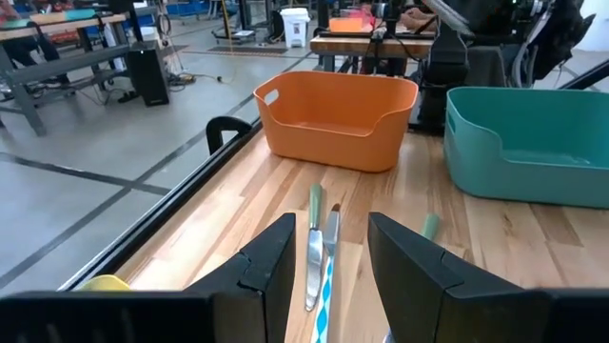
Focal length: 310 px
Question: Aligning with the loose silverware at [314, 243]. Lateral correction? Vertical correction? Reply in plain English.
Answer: I'd say 0.1 centimetres left and 16.5 centimetres down.

